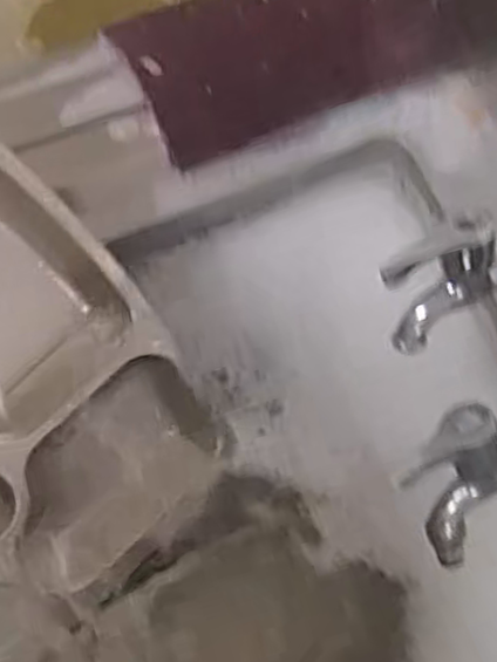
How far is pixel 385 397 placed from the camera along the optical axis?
62.2 cm

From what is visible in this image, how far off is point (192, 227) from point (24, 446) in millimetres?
217

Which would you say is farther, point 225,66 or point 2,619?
point 225,66

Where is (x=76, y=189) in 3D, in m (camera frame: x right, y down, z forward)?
(-0.117, -0.097, 0.579)

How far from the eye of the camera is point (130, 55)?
0.610 meters

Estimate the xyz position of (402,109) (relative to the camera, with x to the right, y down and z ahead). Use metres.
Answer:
(0.112, -0.162, 0.628)

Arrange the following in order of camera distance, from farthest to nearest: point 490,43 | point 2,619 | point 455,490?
point 490,43, point 2,619, point 455,490

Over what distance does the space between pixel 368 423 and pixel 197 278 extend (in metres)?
0.164

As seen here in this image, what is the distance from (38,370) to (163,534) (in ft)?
0.495

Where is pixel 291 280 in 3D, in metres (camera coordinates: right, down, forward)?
(0.032, -0.038, 0.647)

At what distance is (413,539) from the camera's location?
58.9 cm

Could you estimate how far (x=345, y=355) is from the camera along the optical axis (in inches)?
25.04

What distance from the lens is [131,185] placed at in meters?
0.586

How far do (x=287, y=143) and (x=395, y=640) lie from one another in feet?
1.127

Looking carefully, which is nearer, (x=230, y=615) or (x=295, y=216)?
(x=230, y=615)

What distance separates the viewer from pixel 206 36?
0.625m

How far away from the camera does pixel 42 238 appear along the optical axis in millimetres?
503

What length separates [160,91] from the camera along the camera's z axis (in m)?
0.603

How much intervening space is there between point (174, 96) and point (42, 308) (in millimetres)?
183

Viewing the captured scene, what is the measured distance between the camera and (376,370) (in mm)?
629

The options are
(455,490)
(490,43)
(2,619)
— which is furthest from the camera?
(490,43)

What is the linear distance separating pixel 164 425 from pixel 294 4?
1.068ft

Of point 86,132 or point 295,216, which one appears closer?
point 86,132
